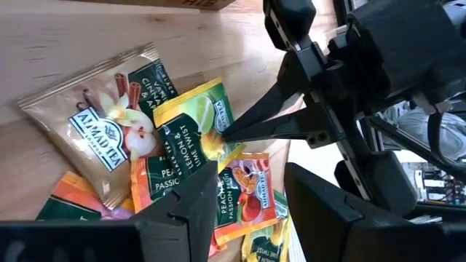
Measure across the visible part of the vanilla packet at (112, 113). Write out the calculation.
True span ~ 7.7 cm
Endpoints: (64, 154), (164, 69)
Span in pixels = sqrt((164 - 64)**2 + (154 - 69)**2) = 131 px
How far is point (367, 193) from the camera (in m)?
0.166
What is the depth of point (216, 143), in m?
0.183
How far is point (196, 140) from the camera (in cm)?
16.7
